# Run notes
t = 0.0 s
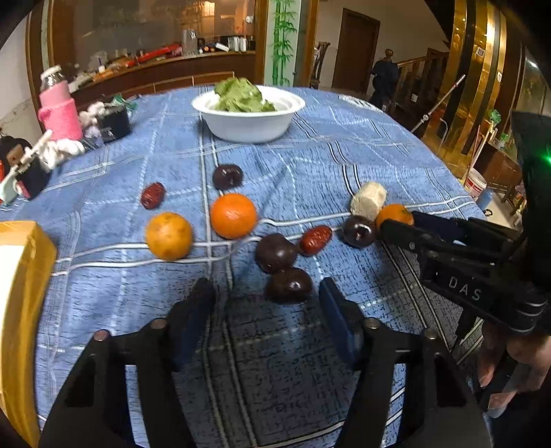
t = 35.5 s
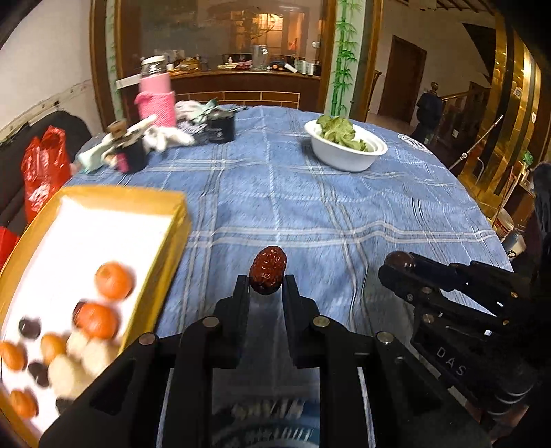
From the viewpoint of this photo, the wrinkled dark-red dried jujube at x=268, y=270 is 120 millimeters away.
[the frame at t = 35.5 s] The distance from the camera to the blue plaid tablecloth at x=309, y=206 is 255 millimeters.
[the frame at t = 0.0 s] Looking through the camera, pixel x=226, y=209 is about 144 millimeters away.
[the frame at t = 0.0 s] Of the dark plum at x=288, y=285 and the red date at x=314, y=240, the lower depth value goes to the dark plum.
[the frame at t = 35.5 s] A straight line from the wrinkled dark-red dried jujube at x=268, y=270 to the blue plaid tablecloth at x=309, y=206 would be 153 millimeters long.
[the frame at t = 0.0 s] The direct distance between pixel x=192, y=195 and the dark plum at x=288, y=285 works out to 123 millimeters.
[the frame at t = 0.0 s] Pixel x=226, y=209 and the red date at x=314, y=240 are 65 millimeters apart.
